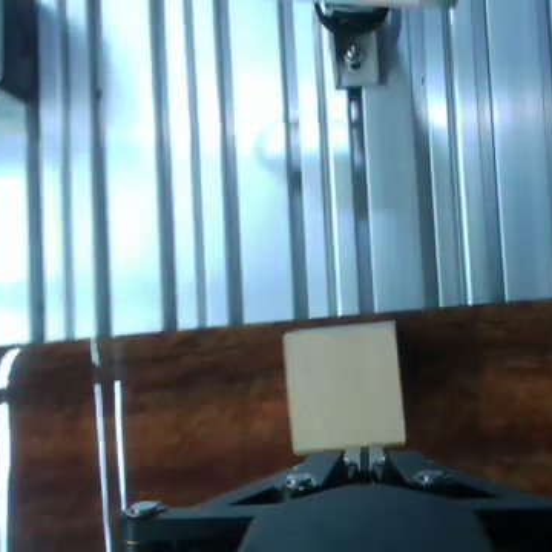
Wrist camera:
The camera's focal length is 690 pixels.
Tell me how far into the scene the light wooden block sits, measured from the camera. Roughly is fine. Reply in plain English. I'd estimate 35 cm.
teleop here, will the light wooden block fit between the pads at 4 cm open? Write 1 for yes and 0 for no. 0
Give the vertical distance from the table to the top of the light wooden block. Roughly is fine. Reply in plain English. It reaches 6 cm.
